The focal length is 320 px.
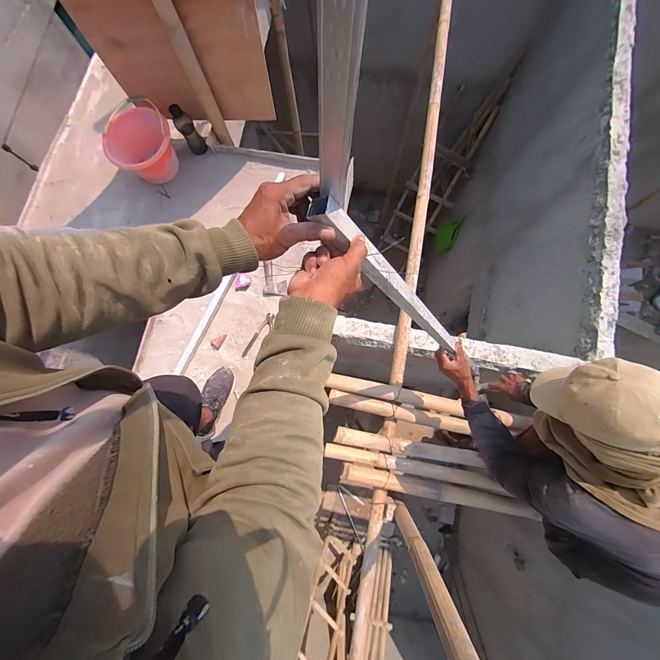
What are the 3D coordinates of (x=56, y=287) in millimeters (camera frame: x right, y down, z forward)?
(-255, -39, 298)

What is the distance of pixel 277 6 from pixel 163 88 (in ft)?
3.336

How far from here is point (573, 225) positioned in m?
1.761

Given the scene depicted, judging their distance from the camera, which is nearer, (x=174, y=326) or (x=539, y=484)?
(x=539, y=484)

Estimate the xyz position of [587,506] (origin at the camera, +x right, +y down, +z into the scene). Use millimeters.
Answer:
(530, 365, 652)

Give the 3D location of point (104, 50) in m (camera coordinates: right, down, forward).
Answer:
(-0.824, -1.021, 1.158)

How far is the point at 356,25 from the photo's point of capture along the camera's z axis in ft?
0.701

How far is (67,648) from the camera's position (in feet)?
0.368

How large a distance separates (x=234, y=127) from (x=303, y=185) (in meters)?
1.525

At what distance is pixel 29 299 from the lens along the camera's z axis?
0.945 feet

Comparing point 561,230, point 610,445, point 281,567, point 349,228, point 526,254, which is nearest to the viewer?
point 281,567

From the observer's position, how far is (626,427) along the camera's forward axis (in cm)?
54.9

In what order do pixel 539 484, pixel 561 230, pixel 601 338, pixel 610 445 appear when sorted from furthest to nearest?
pixel 561 230, pixel 601 338, pixel 539 484, pixel 610 445

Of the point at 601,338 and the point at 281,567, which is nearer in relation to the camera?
the point at 281,567

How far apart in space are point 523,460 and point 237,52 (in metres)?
1.645

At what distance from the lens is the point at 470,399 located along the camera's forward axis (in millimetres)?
994

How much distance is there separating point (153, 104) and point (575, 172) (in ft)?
7.237

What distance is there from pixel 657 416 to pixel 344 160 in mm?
659

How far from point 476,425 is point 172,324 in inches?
49.81

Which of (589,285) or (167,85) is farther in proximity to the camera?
(589,285)

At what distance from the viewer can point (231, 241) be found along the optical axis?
1.241 feet

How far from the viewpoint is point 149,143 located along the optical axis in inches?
52.71

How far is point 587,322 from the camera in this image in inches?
56.85
